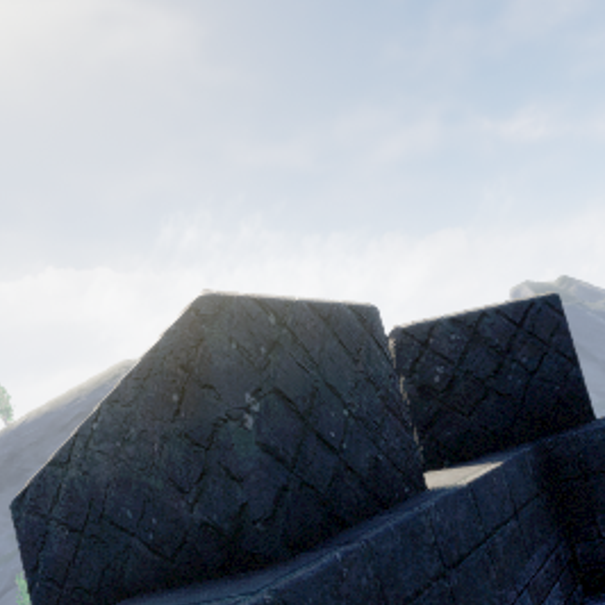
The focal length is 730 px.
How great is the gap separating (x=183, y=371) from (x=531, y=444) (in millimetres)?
2653

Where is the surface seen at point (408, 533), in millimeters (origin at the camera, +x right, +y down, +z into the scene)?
(408, 882, 2653)

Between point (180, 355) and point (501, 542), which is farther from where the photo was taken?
point (501, 542)

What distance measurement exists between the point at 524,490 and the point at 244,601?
2427mm

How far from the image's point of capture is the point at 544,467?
14.3 ft

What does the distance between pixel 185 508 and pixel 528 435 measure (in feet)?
9.59

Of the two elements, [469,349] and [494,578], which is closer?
[494,578]

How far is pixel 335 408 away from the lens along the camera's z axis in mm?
3066

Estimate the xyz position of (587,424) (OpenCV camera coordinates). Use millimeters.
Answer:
(2007, 865, 4788)

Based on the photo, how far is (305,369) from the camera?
298 cm

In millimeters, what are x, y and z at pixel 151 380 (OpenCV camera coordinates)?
(-523, 302, 2735)

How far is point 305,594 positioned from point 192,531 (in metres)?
0.69

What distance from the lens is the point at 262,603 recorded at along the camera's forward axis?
190cm

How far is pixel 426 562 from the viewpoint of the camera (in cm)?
269

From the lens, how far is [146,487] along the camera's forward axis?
273 cm

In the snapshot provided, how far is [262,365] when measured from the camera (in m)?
2.75

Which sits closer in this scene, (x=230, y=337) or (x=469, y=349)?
(x=230, y=337)

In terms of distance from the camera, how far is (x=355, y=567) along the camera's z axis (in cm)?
230

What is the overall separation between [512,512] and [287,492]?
161 cm

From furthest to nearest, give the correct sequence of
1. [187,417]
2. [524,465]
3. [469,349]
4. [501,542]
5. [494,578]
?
1. [469,349]
2. [524,465]
3. [501,542]
4. [494,578]
5. [187,417]

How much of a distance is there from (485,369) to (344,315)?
1.83 meters

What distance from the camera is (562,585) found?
398cm

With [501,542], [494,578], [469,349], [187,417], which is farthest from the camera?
[469,349]
